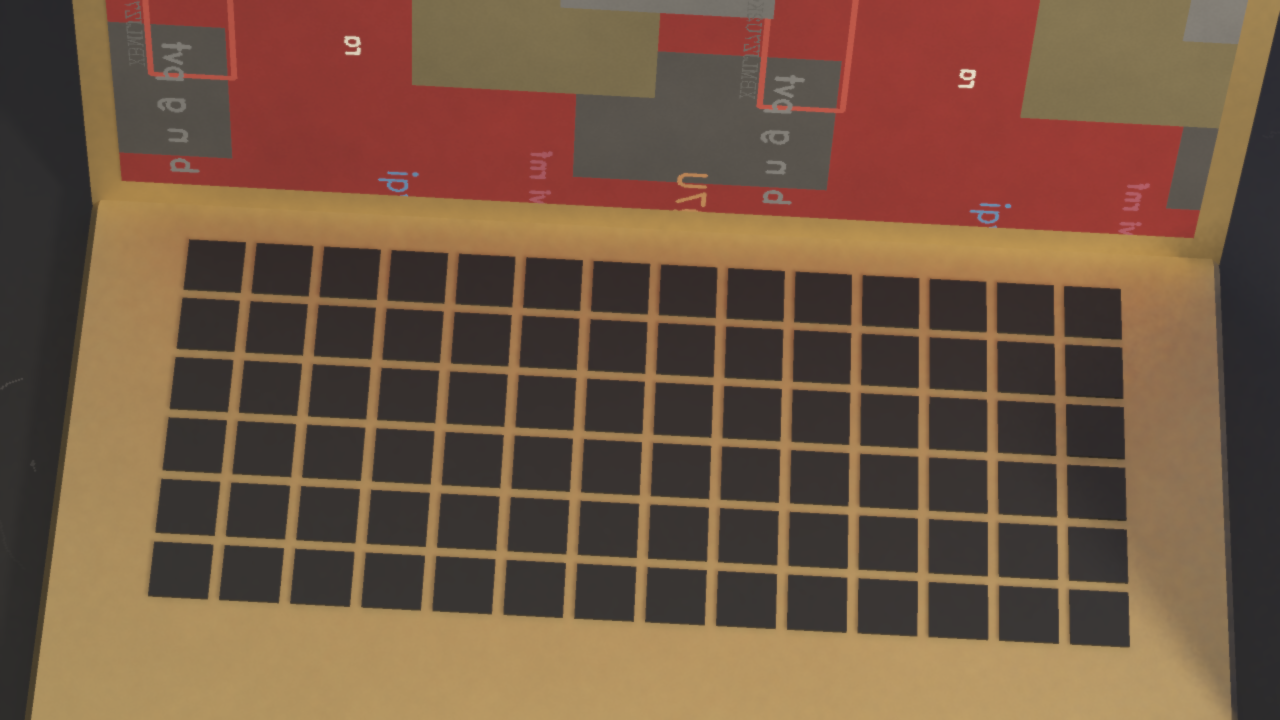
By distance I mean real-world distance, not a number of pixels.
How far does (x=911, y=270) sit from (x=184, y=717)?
24.2 cm

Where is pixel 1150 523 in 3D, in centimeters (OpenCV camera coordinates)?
(13.9, 4.5, 102.5)

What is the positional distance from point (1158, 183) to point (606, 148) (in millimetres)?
154

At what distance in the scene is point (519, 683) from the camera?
3.264 ft

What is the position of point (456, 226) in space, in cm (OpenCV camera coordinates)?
(-5.2, -3.8, 106.3)

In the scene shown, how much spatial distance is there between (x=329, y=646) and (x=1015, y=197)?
229 mm

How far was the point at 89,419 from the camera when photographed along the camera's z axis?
40.51 inches

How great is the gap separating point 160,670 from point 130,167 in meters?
0.149

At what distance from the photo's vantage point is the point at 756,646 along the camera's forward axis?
1.003m

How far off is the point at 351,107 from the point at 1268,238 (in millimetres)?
268

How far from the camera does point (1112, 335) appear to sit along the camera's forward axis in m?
1.052

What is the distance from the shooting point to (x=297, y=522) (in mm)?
1016

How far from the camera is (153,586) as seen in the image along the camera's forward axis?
1.004 m

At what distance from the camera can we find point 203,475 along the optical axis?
102.2 cm

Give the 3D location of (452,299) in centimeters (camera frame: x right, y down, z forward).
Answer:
(-5.2, -1.7, 105.2)

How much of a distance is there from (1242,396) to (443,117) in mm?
238

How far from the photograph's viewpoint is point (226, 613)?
1002mm

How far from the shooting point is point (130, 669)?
0.993 meters
